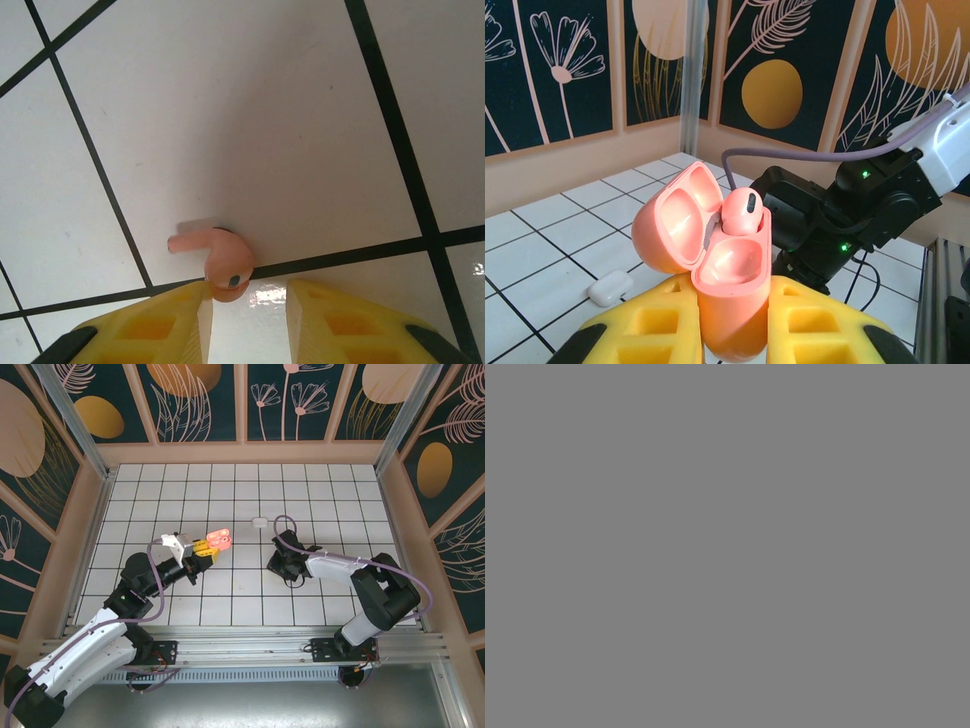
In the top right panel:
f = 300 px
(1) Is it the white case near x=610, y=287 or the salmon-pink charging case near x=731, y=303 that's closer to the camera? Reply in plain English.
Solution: Of the two, the white case near x=610, y=287 and the salmon-pink charging case near x=731, y=303, the one nearest the camera is the salmon-pink charging case.
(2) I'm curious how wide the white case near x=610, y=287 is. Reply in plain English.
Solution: The white case near x=610, y=287 has a width of 42 mm.
